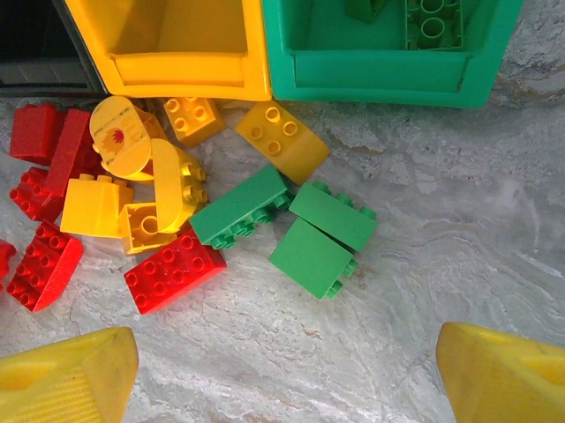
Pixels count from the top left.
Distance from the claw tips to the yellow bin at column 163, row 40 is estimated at 26.6 cm.
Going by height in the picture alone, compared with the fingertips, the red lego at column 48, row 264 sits higher.
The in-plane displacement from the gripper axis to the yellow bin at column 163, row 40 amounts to 9.5 cm left and 8.0 cm up.
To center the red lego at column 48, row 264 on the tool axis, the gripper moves 17.3 cm left and 7.0 cm down.
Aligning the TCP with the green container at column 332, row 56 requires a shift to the right.
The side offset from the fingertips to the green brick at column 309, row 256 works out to 1.4 cm right.
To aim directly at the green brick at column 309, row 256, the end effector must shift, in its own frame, down.
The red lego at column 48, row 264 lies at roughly 25.0 cm from the camera.
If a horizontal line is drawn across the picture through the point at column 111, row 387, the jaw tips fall above it.
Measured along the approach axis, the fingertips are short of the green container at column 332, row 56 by 13.9 cm.
